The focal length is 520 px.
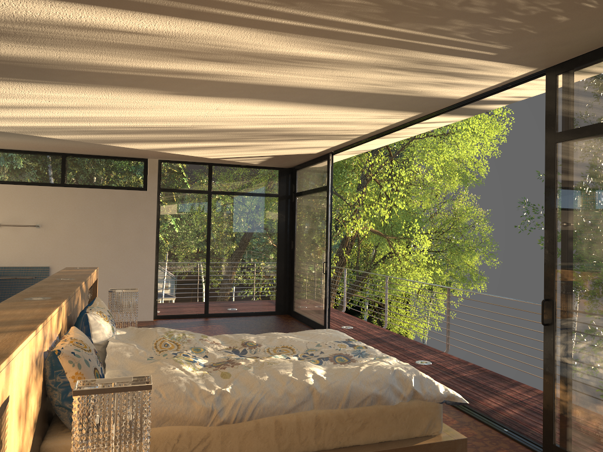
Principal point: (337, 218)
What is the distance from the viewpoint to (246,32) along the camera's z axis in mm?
2005

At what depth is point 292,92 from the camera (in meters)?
3.15

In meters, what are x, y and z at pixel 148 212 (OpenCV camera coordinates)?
(-2.89, -0.09, 7.95)

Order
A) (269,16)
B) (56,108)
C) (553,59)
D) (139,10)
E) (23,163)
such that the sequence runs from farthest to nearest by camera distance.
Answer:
(23,163) > (553,59) > (56,108) > (269,16) > (139,10)

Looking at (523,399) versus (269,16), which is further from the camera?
(523,399)

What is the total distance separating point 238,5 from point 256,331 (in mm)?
6050

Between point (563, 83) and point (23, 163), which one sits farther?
point (23, 163)

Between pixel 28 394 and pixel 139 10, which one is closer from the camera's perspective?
pixel 139 10

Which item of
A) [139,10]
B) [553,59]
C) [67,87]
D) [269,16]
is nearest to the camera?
[139,10]

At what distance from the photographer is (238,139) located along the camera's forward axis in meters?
4.80

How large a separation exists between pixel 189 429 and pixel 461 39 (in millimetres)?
2244

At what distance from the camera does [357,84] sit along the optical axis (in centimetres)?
315

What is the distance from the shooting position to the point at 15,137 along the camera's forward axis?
3866mm

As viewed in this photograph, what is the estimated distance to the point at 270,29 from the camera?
2.01 m

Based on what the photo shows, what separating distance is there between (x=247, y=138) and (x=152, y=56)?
265 cm

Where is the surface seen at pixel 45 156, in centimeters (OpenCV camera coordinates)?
(-423, -89, 754)

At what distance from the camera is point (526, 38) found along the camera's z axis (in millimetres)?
2589

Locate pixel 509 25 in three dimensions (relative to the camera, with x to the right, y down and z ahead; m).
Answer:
(0.77, -0.87, 2.34)

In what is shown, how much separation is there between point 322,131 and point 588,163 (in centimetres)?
258

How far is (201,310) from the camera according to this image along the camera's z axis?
8.30m

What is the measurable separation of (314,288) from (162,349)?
14.5ft

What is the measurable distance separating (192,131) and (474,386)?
3.33 m

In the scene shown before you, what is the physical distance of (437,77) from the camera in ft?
10.6
